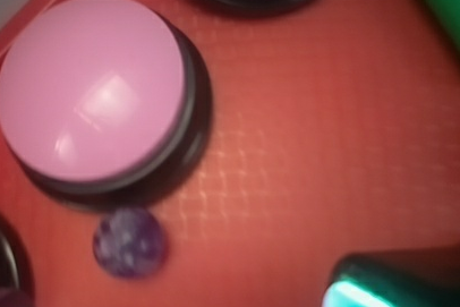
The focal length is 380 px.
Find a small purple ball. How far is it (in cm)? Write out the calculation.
Pixel: (130, 240)
Edges: (93, 242), (167, 242)
Size in the image = 167 - 93 = 74 px
Actual size ≈ 2.6 cm
Distance from the camera = focal length * actual size / size in the image = 380 * 2.6 / 74 = 13.4 cm
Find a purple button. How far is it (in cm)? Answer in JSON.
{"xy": [96, 87], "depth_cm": 12.8}
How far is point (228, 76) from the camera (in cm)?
16.0
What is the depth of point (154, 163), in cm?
13.0
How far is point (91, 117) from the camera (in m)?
0.127
